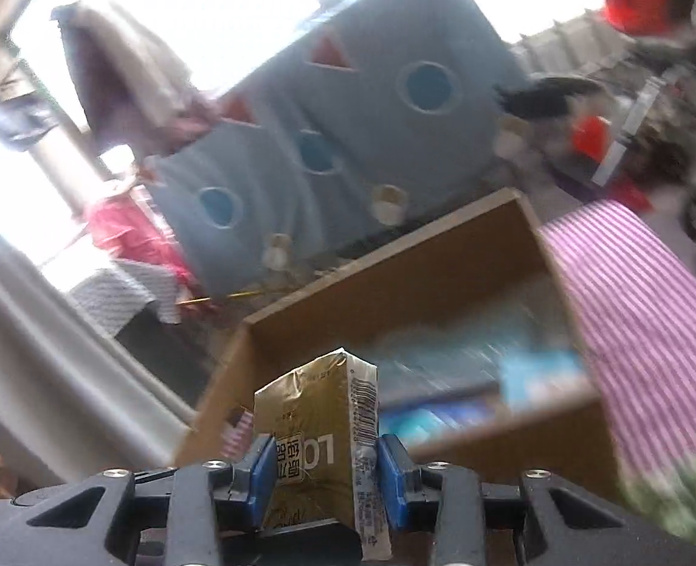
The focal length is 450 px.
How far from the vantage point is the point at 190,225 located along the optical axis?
2004 mm

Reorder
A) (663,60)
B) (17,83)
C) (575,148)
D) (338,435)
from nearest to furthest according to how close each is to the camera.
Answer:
(338,435) → (663,60) → (575,148) → (17,83)

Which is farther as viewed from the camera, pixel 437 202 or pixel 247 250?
pixel 247 250

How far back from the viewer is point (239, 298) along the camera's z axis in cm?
215.7

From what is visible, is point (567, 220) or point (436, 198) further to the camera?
point (436, 198)

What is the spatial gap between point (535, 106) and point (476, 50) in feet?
1.519

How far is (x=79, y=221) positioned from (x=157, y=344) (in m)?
1.099

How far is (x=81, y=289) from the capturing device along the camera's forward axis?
53.64 inches

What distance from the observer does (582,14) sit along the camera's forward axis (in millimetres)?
1301

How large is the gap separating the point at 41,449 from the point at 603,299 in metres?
1.293

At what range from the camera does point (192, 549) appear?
2.22 inches

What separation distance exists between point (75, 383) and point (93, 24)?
3.581 feet

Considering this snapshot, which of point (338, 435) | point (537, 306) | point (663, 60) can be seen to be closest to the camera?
point (338, 435)

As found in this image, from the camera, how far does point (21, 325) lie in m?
0.977

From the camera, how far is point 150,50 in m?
1.202

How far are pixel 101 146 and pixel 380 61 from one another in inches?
39.45

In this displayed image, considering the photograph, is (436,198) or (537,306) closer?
(537,306)

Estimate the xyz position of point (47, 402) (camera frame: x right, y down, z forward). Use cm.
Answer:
(-82.9, 30.7, 102.0)

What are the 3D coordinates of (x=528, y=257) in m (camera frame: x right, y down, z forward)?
(0.182, -0.029, 0.433)

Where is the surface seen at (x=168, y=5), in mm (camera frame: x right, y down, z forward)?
(-790, -1300, 1682)

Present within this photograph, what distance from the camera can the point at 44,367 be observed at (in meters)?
1.010

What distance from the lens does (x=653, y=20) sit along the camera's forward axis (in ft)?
2.784

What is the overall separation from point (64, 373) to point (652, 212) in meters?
1.739
